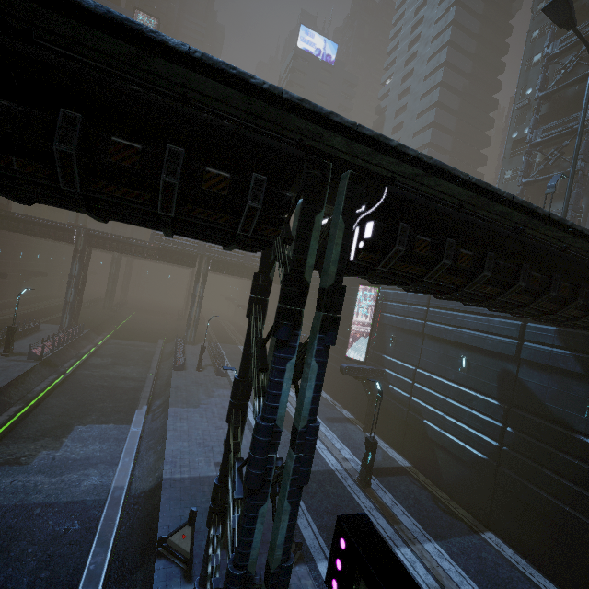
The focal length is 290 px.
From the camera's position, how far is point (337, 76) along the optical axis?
7006 cm

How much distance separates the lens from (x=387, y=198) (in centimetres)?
579

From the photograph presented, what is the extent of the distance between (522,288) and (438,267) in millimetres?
3357

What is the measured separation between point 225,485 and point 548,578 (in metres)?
14.0

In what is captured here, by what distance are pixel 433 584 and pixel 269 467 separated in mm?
9987

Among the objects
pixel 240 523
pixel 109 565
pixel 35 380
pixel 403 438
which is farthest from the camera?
pixel 35 380

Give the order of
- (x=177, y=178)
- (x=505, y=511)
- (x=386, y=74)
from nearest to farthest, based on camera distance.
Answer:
(x=177, y=178)
(x=505, y=511)
(x=386, y=74)

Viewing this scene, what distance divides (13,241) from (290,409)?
162 feet

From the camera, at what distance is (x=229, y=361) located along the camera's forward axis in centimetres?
3481

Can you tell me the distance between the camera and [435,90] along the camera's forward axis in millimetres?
43375

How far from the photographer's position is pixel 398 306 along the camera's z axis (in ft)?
73.0

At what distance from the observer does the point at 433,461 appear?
17.5m

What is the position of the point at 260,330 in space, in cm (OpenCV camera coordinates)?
(-88, 95, 767)

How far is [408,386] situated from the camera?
20000 mm

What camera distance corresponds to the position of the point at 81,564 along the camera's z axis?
1002 centimetres

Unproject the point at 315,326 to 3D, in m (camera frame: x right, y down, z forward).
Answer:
(0.44, 0.67, 6.23)

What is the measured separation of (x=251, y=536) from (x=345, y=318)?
78.9ft

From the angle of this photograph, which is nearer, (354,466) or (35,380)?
(354,466)

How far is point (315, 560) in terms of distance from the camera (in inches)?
420

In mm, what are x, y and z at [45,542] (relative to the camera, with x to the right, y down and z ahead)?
(-8909, 8876, 10539)

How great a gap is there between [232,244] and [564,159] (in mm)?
31432

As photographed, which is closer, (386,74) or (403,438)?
(403,438)

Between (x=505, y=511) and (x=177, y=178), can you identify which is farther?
(x=505, y=511)
